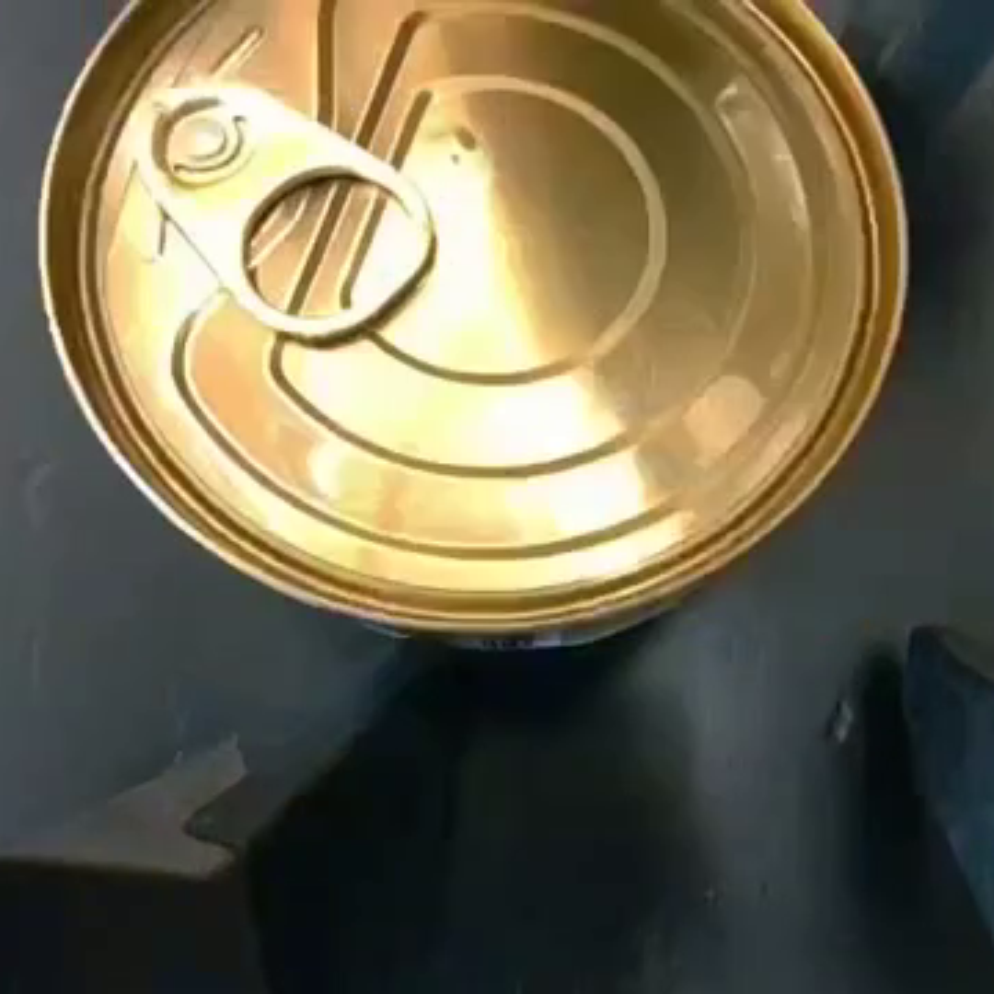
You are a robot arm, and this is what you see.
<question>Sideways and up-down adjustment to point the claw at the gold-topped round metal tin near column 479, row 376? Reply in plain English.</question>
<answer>Getting the TCP in line with the gold-topped round metal tin takes 0.9 inches to the left and 1.4 inches up.</answer>
